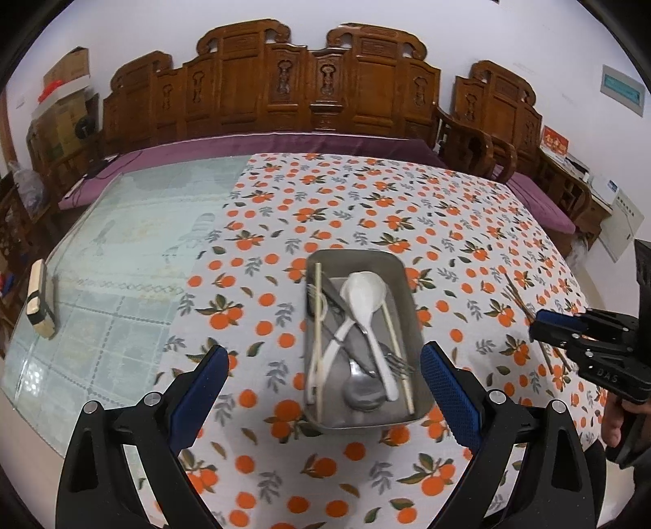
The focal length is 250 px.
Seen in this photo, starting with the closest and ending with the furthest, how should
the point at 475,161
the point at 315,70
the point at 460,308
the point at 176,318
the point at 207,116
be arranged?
the point at 176,318 → the point at 460,308 → the point at 475,161 → the point at 315,70 → the point at 207,116

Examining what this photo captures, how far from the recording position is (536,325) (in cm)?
15.8

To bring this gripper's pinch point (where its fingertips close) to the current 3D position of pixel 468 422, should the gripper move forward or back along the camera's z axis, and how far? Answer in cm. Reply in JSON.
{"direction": "back", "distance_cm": 6.6}

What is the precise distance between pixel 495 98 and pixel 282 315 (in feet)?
5.329

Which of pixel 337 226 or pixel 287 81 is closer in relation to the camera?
pixel 337 226

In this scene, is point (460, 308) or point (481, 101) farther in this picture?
point (481, 101)

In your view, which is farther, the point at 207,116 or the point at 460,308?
the point at 207,116

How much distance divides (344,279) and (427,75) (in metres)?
1.307

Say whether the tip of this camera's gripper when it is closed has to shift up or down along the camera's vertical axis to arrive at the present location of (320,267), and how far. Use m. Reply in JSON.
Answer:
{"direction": "up", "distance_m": 0.047}

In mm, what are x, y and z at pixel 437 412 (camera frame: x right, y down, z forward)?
(127, 153, 232)

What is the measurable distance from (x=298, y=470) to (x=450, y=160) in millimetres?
1172

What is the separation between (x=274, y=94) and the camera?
1007mm

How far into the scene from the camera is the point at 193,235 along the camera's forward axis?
40.6 cm

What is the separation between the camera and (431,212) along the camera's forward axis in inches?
19.11

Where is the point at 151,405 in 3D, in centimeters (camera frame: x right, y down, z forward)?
(-5.8, 4.3, 6.1)

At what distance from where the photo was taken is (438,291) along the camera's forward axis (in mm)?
347

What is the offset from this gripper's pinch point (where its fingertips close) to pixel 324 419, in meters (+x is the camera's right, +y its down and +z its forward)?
(0.000, 0.111, 0.096)

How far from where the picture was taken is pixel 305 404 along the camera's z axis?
8.69 inches

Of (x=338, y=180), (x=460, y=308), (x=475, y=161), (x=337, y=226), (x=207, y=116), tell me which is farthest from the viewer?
(x=207, y=116)

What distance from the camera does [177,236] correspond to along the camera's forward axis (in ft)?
1.330

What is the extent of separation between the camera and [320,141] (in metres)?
1.008

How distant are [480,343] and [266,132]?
4.166ft

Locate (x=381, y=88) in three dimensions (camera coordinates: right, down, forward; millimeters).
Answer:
(289, -957, 984)

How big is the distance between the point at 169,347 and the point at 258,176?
432 mm

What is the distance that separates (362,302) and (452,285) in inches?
6.45

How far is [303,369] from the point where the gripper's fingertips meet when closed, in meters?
0.151

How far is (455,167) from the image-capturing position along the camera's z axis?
0.895 metres
